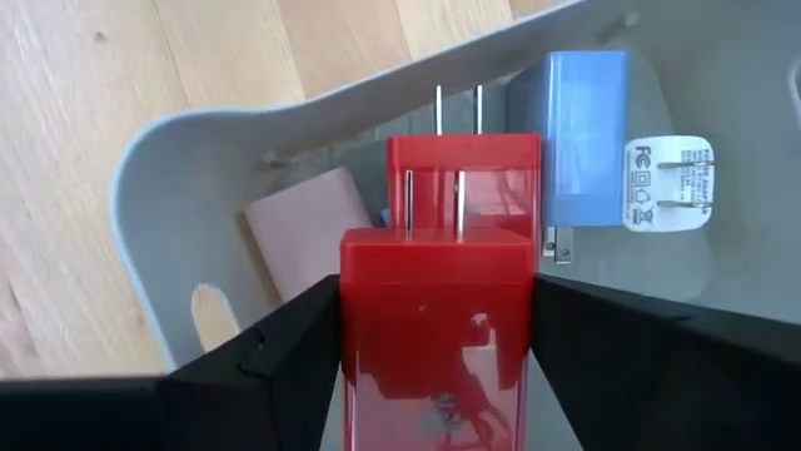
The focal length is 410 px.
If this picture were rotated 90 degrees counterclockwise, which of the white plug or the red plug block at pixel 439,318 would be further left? The white plug
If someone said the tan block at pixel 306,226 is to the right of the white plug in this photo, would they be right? No
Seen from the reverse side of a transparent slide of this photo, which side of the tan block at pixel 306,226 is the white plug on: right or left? Left
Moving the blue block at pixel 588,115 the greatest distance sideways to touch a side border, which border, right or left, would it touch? Left
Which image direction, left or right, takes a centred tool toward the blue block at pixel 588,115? Right
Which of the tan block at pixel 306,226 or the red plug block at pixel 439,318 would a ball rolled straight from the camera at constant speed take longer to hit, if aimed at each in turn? The tan block
